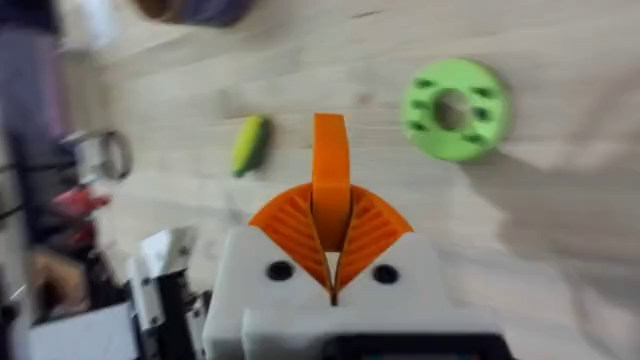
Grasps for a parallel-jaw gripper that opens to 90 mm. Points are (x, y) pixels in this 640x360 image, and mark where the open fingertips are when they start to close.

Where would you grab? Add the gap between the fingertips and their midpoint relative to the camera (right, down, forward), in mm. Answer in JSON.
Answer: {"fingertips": [[456, 107], [464, 48]], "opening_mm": 51, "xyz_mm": [122, -87, 328]}

